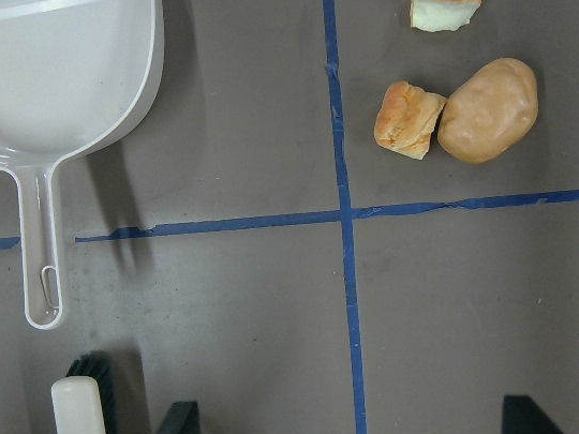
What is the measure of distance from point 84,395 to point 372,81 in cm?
36.5

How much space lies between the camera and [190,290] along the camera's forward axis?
46.4cm

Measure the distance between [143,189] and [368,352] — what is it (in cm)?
25.6

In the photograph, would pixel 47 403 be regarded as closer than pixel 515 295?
No

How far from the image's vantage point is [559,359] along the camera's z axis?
44.9 centimetres

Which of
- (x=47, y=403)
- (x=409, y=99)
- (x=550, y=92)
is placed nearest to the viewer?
(x=409, y=99)

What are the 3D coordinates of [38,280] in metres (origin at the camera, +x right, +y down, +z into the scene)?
(-0.191, 0.048, 0.386)

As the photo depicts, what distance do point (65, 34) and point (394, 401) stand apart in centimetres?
44.7

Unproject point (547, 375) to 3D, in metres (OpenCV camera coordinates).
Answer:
(0.240, 0.148, 0.450)

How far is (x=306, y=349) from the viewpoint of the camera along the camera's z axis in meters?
0.461

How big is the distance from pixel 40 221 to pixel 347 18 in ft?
1.004

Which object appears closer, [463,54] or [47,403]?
[463,54]

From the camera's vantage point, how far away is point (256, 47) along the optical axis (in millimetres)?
448

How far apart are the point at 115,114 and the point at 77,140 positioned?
0.042 m

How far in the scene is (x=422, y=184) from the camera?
44.7 centimetres

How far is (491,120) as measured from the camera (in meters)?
0.398

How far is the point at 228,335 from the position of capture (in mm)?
464

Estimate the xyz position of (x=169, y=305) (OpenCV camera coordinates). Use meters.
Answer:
(-0.111, 0.083, 0.466)

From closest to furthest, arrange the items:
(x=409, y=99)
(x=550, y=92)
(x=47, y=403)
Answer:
1. (x=409, y=99)
2. (x=550, y=92)
3. (x=47, y=403)

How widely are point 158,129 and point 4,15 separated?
167 mm

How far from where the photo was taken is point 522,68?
15.83 inches

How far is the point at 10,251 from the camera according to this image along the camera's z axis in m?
0.471
